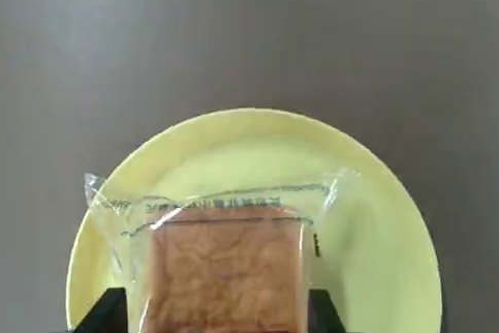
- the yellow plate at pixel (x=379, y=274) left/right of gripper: right
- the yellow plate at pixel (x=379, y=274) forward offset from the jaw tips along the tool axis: 0.06 m
